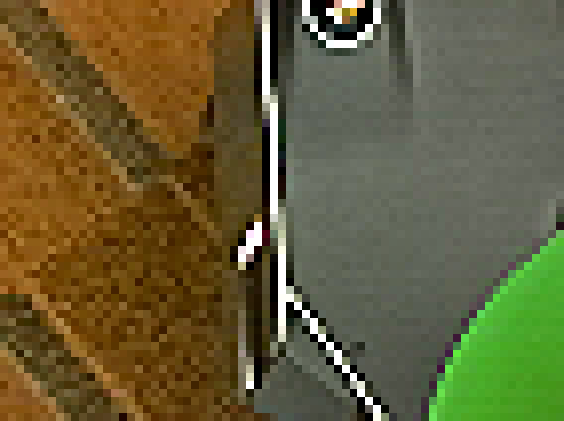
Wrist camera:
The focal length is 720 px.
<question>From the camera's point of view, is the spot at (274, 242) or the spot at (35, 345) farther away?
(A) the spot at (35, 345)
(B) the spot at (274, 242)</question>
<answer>A</answer>
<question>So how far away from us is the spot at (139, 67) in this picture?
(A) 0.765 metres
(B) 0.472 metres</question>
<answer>A</answer>
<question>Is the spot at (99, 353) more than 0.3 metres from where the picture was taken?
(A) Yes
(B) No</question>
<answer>A</answer>
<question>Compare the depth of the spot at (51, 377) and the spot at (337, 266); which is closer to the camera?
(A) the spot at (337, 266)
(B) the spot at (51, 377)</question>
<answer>A</answer>
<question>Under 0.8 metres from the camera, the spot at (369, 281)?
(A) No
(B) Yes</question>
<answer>B</answer>
